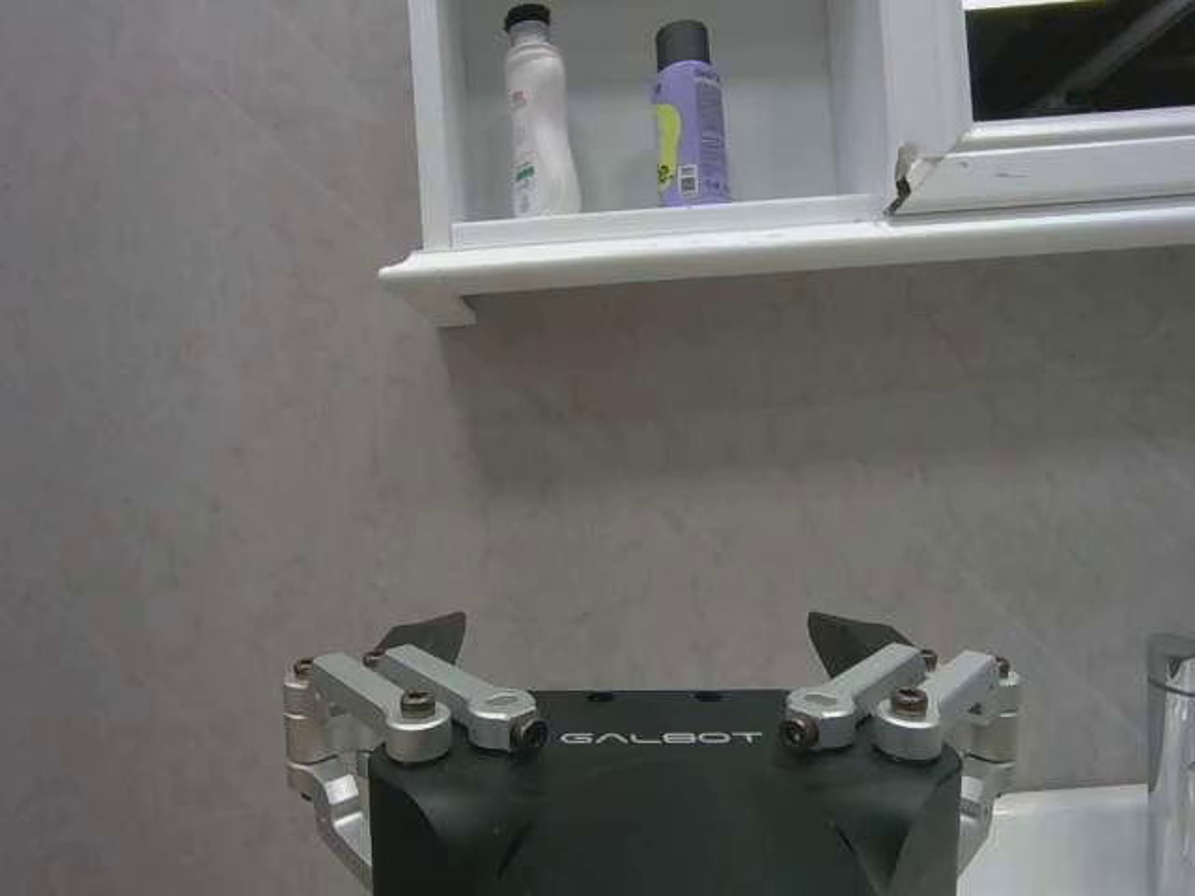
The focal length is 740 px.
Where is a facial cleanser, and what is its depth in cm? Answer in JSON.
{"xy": [536, 116], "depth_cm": 46.6}
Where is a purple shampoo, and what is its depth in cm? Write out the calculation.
Location: (686, 116)
Opposite edges: (657, 114), (724, 110)
Apparent size = √((724 - 657)² + (114 - 110)²) = 67 px
Physical size ≈ 4.2 cm
Depth = focal length × physical size / apparent size = 740 × 4.2 / 67 = 46.4 cm
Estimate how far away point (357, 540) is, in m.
0.54
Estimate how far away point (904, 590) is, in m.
0.53
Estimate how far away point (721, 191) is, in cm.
45.1
